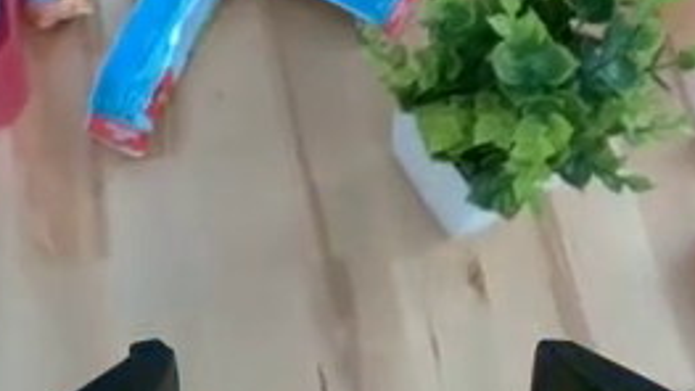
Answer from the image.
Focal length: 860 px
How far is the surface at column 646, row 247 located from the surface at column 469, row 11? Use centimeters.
~18.4cm.
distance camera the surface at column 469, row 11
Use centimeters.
~31.9cm.
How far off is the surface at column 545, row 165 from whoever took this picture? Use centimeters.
~32.1cm.
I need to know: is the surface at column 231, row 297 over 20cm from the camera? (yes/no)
Yes.
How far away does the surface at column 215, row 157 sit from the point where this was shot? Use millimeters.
~431mm.
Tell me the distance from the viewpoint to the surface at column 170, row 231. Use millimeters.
~412mm.
